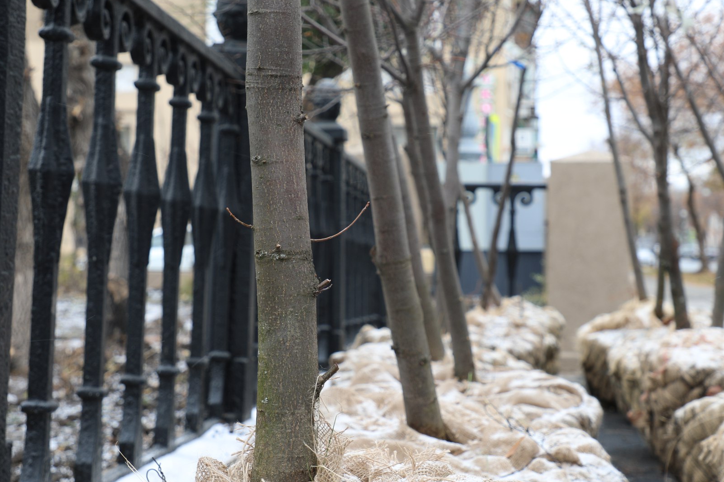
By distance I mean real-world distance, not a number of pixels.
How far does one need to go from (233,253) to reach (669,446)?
2.24 metres

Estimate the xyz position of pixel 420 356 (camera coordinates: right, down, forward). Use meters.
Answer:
(0.15, 0.30, 2.21)

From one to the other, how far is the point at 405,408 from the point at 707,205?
4916cm

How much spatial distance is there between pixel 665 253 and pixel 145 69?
4616mm

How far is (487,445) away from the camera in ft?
6.78

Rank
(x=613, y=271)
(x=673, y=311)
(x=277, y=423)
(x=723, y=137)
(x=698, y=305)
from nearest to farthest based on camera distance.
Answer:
1. (x=277, y=423)
2. (x=673, y=311)
3. (x=613, y=271)
4. (x=698, y=305)
5. (x=723, y=137)

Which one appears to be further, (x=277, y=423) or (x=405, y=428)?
(x=405, y=428)

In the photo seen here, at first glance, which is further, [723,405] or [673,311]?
[673,311]

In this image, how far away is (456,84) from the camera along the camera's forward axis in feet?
19.6

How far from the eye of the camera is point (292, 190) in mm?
1461

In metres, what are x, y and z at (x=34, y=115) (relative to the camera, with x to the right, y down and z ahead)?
(-2.54, -0.98, 6.85)

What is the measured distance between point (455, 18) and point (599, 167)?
3672 mm

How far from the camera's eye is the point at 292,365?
4.80ft

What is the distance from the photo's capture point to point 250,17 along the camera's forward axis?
1501 mm

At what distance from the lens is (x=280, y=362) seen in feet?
4.78

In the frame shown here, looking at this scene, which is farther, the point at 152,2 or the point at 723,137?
the point at 723,137

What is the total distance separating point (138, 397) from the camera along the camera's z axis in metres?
2.49

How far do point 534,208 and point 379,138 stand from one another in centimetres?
783

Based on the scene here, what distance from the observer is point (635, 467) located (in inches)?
198

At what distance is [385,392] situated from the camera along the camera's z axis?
8.60 ft

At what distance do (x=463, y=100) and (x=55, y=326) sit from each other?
5380 millimetres

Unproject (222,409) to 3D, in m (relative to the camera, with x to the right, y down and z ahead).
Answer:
(-0.52, 0.64, 3.27)

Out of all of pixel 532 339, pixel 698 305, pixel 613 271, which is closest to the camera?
pixel 532 339
